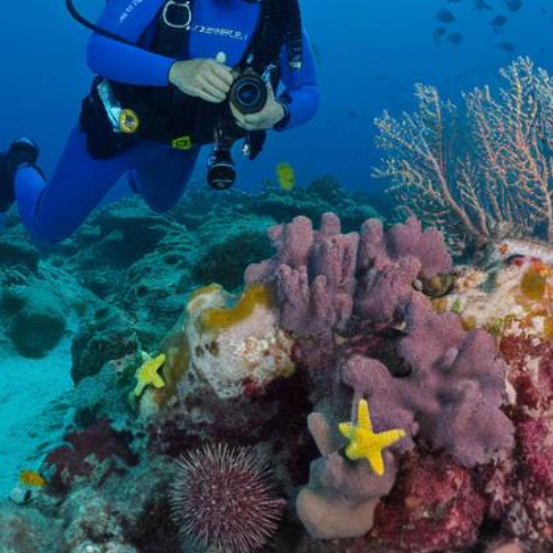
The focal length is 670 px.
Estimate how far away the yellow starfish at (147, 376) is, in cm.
376.4
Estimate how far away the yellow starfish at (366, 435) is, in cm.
278.3
